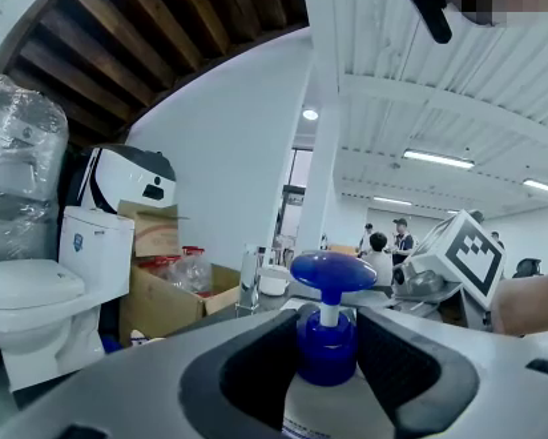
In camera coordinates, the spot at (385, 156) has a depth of 337 centimeters.
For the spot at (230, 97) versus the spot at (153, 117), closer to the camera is the spot at (230, 97).
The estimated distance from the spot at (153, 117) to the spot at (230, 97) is 83 centimeters.
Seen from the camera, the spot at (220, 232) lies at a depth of 137 centimeters.
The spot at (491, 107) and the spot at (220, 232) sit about 309 centimeters from each other.
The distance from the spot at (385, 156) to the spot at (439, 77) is 211 centimeters.
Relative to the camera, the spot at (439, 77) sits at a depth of 134 centimeters.
